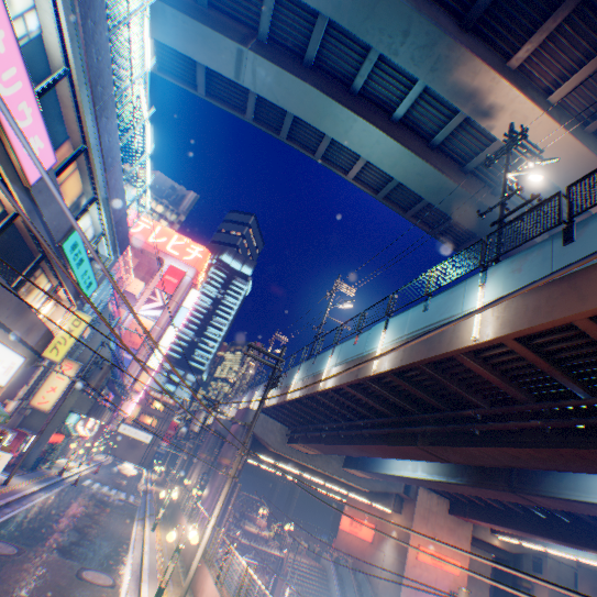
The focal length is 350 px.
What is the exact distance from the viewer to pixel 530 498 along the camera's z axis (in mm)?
15755

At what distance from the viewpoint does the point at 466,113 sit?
1772 centimetres

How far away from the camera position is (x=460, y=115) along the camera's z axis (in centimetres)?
1909

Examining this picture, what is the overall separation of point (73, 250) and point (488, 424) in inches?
641

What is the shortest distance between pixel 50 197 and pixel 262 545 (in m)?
31.0

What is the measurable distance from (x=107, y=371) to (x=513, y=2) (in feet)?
89.3

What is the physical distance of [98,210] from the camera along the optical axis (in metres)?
14.9

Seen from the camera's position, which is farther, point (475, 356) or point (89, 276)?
point (89, 276)

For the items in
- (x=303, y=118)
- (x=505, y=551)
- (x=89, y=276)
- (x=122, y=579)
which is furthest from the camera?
(x=505, y=551)

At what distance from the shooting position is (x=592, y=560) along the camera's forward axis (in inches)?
997

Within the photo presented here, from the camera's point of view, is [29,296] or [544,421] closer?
[544,421]

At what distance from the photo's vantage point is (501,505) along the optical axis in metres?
27.3

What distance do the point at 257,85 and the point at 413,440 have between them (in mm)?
20531

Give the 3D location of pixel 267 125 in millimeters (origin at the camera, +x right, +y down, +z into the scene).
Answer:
(-2099, -11974, 24718)

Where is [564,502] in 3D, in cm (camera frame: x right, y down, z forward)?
(1110, 853, 1431)

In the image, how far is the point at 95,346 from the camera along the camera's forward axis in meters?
27.7

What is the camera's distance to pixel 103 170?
42.9ft

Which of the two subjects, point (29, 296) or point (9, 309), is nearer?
point (9, 309)

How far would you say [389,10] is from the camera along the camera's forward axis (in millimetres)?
15428

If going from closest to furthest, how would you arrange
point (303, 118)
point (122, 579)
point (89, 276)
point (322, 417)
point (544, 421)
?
point (544, 421) → point (122, 579) → point (89, 276) → point (303, 118) → point (322, 417)

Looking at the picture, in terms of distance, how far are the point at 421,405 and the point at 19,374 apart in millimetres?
17078

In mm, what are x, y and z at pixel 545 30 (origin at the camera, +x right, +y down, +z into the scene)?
(10699, -11552, 15162)

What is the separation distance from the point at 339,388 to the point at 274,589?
885 inches
